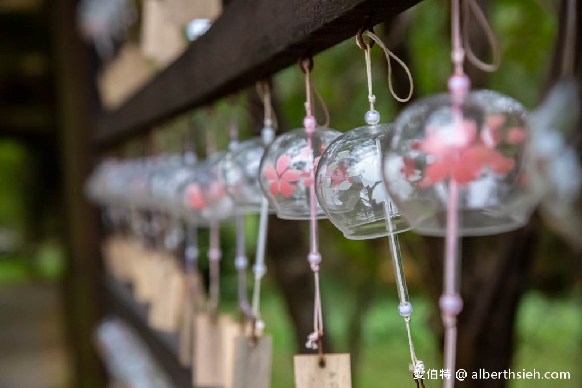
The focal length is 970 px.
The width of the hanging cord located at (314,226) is 0.004 metres.
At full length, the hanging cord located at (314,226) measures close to 0.228 metres.
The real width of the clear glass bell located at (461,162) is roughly 0.080 metres.
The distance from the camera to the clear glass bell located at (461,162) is 0.534 metres.
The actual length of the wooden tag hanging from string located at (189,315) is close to 0.112 metres.
